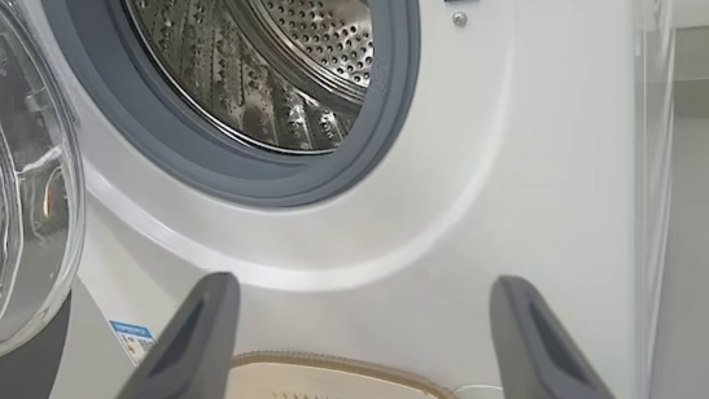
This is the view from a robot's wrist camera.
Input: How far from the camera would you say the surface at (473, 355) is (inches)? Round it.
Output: 21 in from the camera.
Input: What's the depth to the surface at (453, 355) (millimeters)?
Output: It's roughly 541 mm from the lens.
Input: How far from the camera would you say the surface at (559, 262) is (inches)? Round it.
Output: I'd say 17 in.
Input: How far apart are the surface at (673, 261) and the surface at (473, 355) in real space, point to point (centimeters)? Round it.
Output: I'd say 42 cm.
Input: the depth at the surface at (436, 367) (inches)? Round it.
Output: Maybe 22 in.
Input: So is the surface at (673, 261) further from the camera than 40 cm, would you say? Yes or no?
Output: Yes.
